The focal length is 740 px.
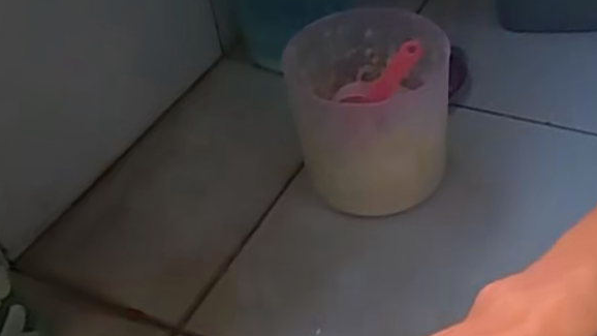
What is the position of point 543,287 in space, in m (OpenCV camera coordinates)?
(0.097, 0.047, 0.283)

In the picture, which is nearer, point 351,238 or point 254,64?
point 351,238

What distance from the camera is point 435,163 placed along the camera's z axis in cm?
75.4

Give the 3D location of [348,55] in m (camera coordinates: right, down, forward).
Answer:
(0.056, -0.120, 0.799)

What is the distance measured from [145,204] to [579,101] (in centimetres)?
60.2

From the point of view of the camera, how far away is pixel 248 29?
0.956m

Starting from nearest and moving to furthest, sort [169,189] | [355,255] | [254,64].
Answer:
1. [355,255]
2. [169,189]
3. [254,64]

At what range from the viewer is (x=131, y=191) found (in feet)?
2.756

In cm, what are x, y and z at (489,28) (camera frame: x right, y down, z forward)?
(23.8, -17.3, 90.8)

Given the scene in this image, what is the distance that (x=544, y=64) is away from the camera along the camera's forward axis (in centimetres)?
96.1

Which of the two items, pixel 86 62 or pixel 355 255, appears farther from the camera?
pixel 86 62

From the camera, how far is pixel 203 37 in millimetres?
982

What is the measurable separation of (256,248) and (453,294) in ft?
0.675

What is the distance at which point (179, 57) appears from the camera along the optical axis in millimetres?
1022

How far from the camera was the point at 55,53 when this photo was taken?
1.059 metres

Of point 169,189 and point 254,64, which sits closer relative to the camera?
point 169,189

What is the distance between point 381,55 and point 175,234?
0.295 meters

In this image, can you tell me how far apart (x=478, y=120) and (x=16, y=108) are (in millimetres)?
698

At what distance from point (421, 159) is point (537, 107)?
34.5 cm

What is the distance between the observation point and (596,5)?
93.7 centimetres

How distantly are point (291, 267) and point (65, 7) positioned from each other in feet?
1.582

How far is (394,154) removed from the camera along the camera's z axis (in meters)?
0.693

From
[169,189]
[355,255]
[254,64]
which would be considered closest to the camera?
[355,255]
